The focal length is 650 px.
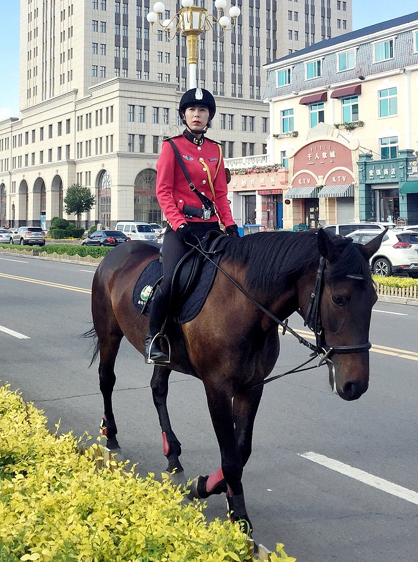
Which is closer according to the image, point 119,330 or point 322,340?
point 322,340

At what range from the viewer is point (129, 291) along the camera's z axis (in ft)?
17.7

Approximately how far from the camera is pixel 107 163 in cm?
7744

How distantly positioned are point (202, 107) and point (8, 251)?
41161 millimetres

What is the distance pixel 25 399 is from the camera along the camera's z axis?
24.2 ft

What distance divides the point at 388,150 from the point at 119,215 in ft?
130

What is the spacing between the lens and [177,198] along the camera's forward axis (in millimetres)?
4887

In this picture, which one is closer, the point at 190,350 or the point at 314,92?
the point at 190,350

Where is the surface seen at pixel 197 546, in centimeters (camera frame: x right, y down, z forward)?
(-5, 112, 277)

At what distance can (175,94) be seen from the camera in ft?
256

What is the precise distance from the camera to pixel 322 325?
146 inches

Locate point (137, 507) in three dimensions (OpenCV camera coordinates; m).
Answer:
(-0.35, 1.11, 3.19)

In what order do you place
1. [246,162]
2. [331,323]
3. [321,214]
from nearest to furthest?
[331,323], [321,214], [246,162]

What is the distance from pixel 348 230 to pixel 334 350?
81.4 ft

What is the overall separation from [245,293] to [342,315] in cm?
74

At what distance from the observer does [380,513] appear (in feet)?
14.5

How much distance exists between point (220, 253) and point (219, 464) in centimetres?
192

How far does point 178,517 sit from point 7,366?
6.71 m

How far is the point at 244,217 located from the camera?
55500mm

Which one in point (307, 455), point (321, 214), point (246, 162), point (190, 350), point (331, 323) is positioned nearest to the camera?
point (331, 323)

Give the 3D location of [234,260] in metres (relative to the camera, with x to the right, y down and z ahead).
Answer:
(0.17, -0.14, 4.36)

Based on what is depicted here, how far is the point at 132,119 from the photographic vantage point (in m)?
76.2
